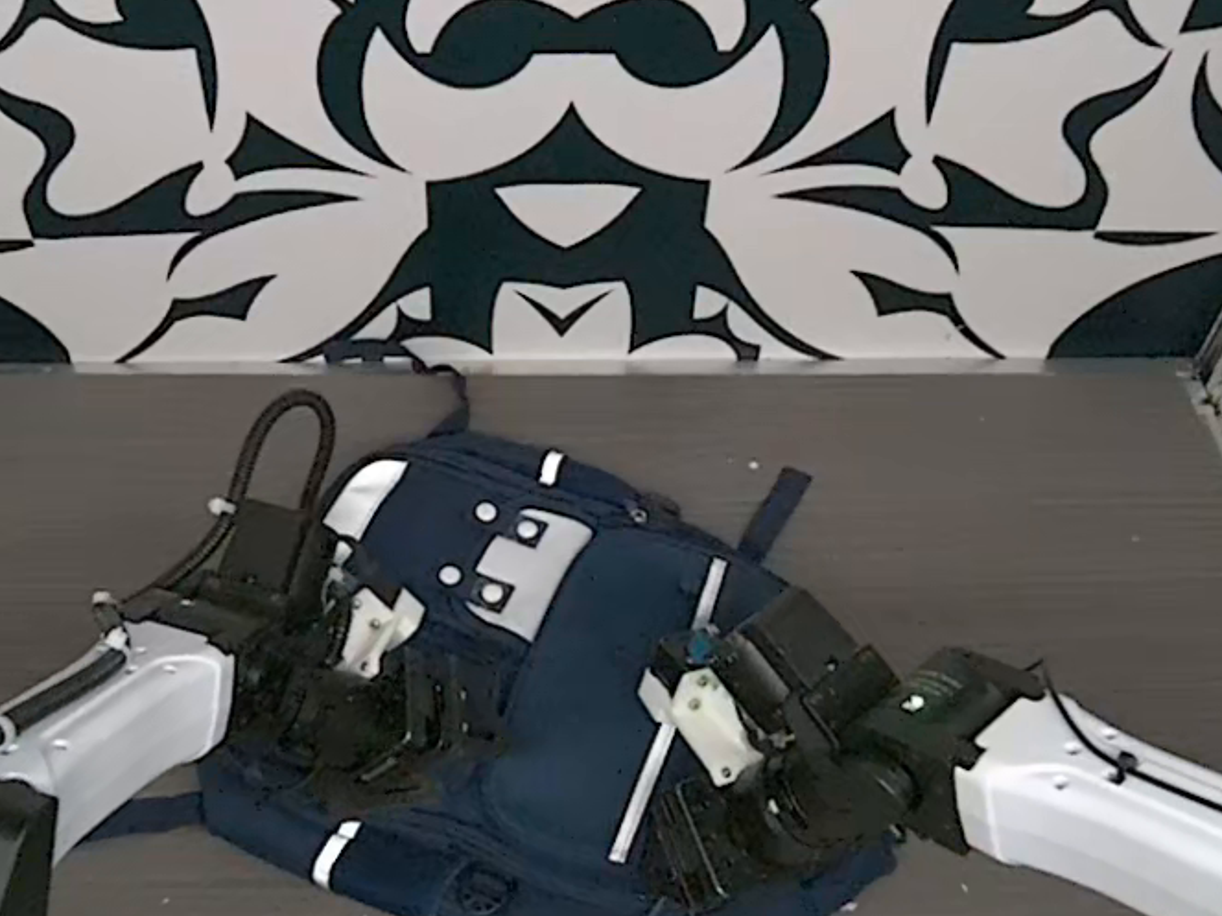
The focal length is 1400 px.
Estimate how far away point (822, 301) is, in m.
1.245
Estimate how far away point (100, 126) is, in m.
1.096
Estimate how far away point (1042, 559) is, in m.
1.133
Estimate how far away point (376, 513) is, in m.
1.031
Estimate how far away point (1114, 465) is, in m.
1.216
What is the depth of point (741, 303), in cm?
124.9
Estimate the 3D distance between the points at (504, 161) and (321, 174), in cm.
14.8
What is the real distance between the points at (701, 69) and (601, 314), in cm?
24.7
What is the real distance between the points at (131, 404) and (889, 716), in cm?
83.8
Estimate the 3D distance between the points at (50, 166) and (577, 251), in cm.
44.0
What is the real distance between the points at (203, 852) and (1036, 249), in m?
0.833
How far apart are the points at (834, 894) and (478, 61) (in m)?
0.655
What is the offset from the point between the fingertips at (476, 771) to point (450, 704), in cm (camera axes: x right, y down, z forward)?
-1.4, -5.3, -7.4
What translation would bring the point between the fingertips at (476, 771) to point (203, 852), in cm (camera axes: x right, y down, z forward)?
-18.2, 6.0, 3.2
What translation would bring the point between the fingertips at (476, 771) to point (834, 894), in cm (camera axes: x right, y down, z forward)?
22.6, 7.5, -1.5
